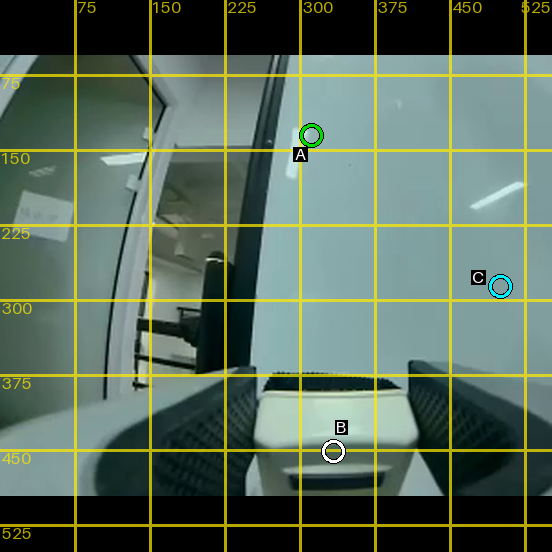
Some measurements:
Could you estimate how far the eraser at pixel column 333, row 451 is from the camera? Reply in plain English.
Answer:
The depth is 55 mm.
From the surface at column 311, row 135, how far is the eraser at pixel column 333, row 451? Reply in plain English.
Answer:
That's roughly 249 mm.
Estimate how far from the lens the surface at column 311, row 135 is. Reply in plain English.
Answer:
About 235 mm from the camera.
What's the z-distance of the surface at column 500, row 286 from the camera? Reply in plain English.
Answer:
The surface at column 500, row 286 sits about 206 mm away.
